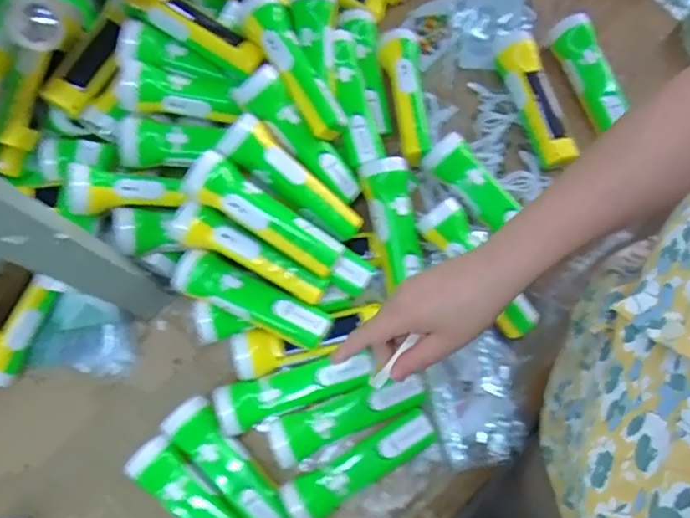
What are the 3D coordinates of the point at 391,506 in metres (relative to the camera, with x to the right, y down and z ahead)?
(0.051, 0.271, 0.633)

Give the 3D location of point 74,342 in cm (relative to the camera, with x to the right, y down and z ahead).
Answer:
(-32.2, 9.9, 70.1)

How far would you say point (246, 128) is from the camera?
1.976 ft

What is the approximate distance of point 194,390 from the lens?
689 mm

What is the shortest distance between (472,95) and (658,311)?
54.6 cm

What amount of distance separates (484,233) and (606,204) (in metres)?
0.296

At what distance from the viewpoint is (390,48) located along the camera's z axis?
2.509 ft

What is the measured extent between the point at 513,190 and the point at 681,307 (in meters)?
0.431

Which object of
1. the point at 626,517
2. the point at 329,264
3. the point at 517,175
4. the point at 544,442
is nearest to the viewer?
the point at 626,517

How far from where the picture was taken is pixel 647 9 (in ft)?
2.858

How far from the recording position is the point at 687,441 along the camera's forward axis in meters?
0.254

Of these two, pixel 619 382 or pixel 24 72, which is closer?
pixel 619 382

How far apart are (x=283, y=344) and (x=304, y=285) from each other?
0.075 meters

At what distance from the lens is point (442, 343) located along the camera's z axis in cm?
43.0

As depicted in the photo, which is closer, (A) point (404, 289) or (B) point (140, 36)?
(A) point (404, 289)

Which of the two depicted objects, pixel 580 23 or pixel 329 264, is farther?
pixel 580 23

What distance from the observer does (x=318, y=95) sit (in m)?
0.634

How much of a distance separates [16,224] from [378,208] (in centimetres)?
36.0

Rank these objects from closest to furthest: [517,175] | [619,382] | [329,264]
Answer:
1. [619,382]
2. [329,264]
3. [517,175]

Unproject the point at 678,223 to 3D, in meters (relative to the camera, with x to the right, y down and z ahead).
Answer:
(0.184, -0.020, 0.314)

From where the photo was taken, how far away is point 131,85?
62.2 centimetres

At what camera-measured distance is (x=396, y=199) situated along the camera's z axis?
65.7cm

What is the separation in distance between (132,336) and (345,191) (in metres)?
0.306
